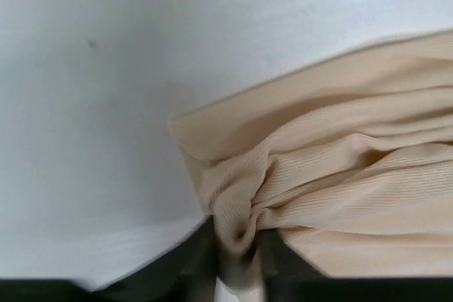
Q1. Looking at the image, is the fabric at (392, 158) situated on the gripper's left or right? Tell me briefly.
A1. To bring the tool in line with the fabric at (392, 158), nudge it right.

